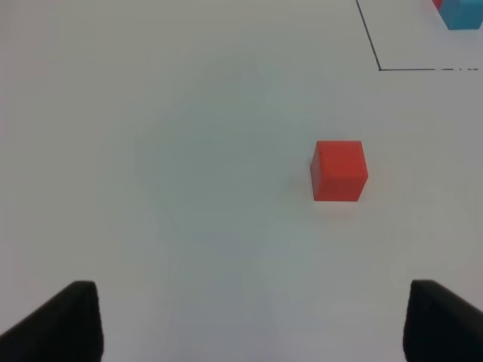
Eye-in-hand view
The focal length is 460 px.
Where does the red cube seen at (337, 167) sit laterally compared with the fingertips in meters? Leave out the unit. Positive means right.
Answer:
0.076
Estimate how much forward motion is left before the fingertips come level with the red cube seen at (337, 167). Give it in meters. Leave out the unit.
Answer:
0.260
